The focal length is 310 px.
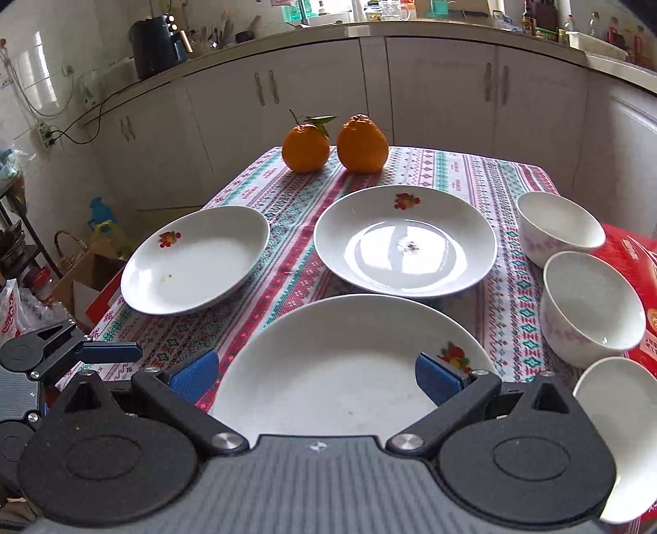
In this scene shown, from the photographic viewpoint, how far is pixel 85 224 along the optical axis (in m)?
1.395

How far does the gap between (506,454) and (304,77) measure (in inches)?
46.30

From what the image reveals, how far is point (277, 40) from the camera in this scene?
81.9 centimetres

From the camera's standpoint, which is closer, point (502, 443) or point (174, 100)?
point (502, 443)

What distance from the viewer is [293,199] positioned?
42.7 centimetres

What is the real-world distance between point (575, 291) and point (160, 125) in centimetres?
159.5

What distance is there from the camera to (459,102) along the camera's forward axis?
0.838 metres

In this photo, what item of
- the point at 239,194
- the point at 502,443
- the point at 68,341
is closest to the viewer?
the point at 502,443

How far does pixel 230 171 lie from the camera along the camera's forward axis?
4.273 ft

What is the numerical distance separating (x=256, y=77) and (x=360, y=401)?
1.178 m

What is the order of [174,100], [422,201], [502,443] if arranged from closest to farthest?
[502,443], [422,201], [174,100]

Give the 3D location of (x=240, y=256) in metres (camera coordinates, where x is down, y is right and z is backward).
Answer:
(-0.030, -0.090, -0.346)

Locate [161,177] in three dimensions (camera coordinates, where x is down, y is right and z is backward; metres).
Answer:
(-0.562, -0.845, -1.421)

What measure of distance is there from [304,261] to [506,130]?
1.003 meters

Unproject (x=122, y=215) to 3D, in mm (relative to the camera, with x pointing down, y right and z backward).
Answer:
(-410, -1194, -1553)

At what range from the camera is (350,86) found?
0.914 meters

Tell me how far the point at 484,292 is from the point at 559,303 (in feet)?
0.253

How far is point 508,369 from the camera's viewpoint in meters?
0.196

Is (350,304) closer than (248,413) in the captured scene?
No

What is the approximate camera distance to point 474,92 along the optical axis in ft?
2.602

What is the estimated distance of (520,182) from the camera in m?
0.400

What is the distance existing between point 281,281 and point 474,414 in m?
0.253

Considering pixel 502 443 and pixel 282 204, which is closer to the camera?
pixel 502 443
